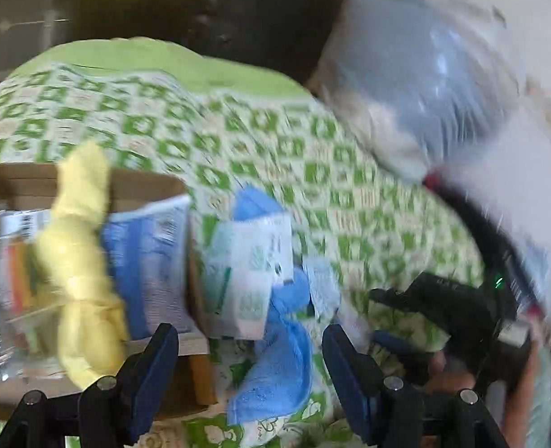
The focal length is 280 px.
How far is the spot at pixel x=226, y=25 from me, looking through this camera? Tell me briefly.
It's about 31.2 inches away.
What's the depth to the spot at pixel x=418, y=205? Tell me briefly.
17.5 inches, roughly.
How far does the spot at pixel x=306, y=346 sit from the spot at pixel x=308, y=147? Tell me briefly.
Approximately 12.0 inches.
In three-dimensional space, how far apart are the spot at pixel x=374, y=227 and the spot at pixel x=177, y=425? Tell me briefly.
About 15.1 inches, straight-line.
Could you estimate how far the spot at pixel x=177, y=425 is from the camera? Tell me briefly.
It's 6.3 inches away.
I need to know which of the spot at pixel x=306, y=346 and the spot at pixel x=374, y=227 is farther from the camera. Tell me briefly.
The spot at pixel x=374, y=227 is deeper.
